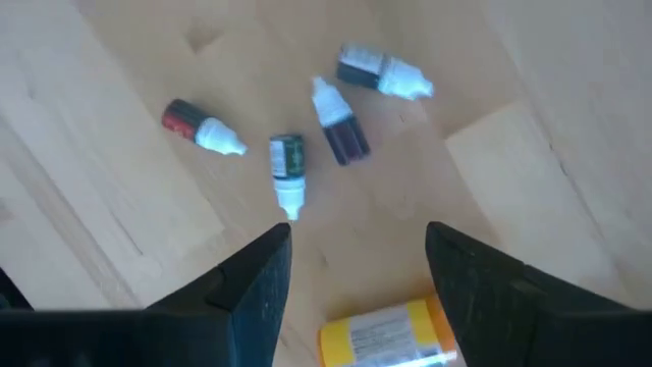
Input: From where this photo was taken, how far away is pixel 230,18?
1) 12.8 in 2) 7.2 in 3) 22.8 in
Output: 2) 7.2 in
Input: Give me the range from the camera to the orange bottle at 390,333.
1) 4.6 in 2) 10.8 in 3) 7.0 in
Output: 3) 7.0 in
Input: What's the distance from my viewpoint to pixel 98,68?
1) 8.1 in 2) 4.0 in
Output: 1) 8.1 in
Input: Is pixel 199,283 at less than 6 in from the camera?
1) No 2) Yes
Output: 2) Yes
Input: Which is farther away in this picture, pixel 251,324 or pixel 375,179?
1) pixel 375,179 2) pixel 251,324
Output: 1) pixel 375,179
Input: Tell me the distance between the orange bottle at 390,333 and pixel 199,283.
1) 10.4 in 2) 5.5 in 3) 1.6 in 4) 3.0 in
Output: 2) 5.5 in
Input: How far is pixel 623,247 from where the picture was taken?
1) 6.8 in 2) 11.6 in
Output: 1) 6.8 in
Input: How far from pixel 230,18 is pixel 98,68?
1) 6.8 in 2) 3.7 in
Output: 2) 3.7 in
